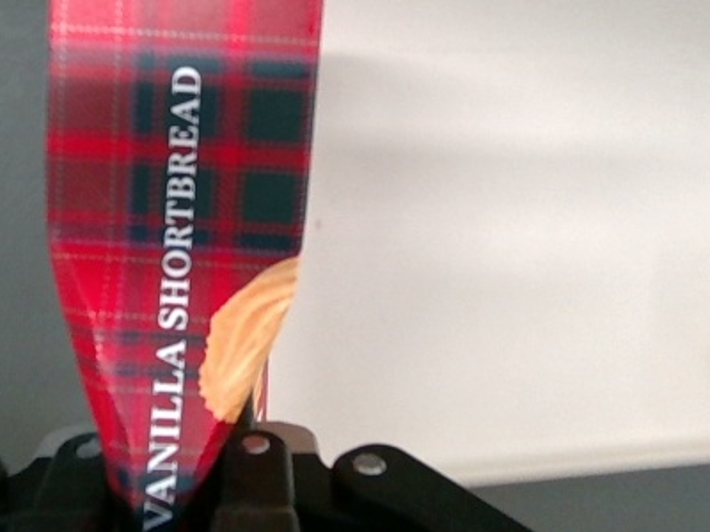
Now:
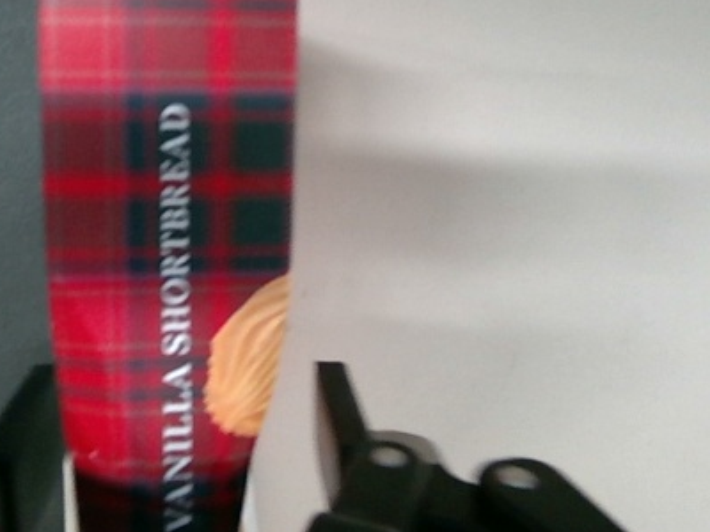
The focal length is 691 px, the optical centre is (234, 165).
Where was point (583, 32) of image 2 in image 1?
[512, 19]
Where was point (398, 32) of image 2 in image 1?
[388, 23]
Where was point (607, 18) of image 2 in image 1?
[529, 9]
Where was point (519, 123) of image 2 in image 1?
[470, 82]
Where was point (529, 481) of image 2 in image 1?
on the gripper
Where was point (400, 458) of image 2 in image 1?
on the gripper
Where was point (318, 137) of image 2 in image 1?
[336, 94]
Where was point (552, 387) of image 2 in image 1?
[497, 261]
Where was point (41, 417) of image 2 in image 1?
on the gripper
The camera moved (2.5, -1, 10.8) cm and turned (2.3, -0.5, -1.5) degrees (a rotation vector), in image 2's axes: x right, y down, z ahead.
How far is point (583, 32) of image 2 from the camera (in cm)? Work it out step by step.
Same point in image 1: (512, 19)
Lens distortion: small
With the camera's turn undone = (512, 19) rotated by (-2.3, 0.5, 1.5) degrees = (520, 55)
Disparity in x = 520 - 583 = -63 px
Pixels from centre = 520 - 234 = 286 px
Depth = (focal length * move right - pixels from centre * move ahead) / disparity = (691 * 2.5 - 286 * 10.8) / (-63) = (1727.5 - 3088.8) / (-63) = -1361.3 / (-63) = 21.6 cm
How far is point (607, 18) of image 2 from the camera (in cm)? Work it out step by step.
Same point in image 1: (529, 9)
Lens distortion: small
With the camera's turn undone = (529, 9) rotated by (-2.3, 0.5, 1.5) degrees = (537, 45)
Disparity in x = 537 - 607 = -70 px
Pixels from centre = 537 - 234 = 303 px
Depth = (focal length * move right - pixels from centre * move ahead) / disparity = (691 * 2.5 - 303 * 10.8) / (-70) = (1727.5 - 3272.4) / (-70) = -1544.9 / (-70) = 22.1 cm
